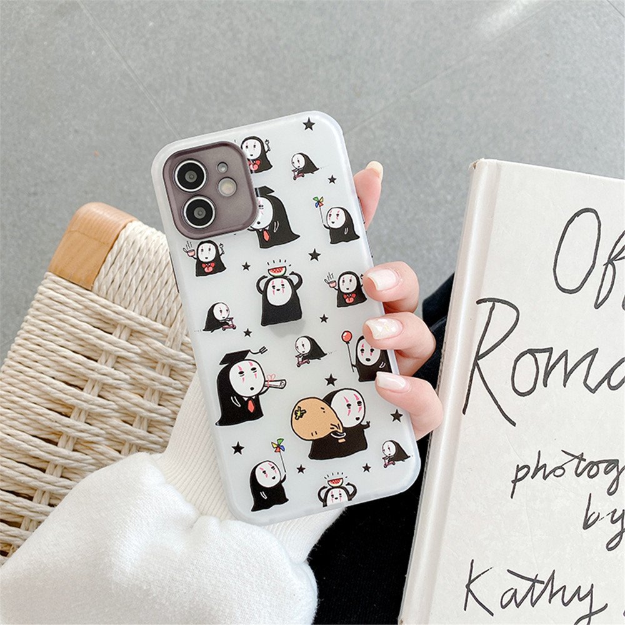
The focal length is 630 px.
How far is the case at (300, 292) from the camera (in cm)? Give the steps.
Edges: (239, 126), (330, 509)
Physical span ≈ 15.1 cm
Apparent span = √((330 − 239)² + (509 − 126)²) = 394 px
Distance from the camera = focal length × physical span ÷ apparent span = 630 × 15.1 ÷ 394 = 24.1 cm
